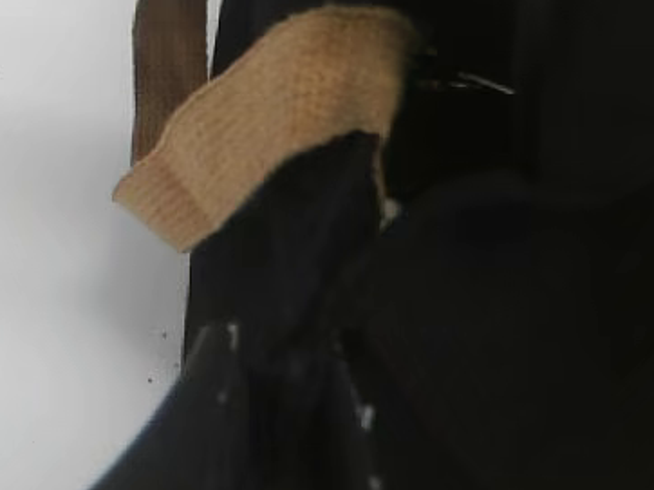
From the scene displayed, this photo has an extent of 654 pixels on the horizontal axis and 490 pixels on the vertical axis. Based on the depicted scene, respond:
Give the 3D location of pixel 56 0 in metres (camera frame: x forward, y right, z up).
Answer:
(0.386, -0.122, 0.110)

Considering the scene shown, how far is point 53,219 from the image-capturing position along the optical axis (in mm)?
335

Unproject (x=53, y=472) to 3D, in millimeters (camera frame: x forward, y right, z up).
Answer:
(294, -89, -73)

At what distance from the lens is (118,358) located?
1.018 ft

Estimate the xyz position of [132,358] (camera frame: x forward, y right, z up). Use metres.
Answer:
(0.310, -0.067, -0.039)

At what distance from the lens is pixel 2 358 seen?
1.021ft

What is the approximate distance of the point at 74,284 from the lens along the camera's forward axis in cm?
32.3

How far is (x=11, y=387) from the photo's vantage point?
30.6cm

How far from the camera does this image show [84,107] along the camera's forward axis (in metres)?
0.359

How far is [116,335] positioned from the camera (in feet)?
1.031

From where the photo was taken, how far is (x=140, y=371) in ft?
1.012

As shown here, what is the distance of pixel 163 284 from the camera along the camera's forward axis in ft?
1.057
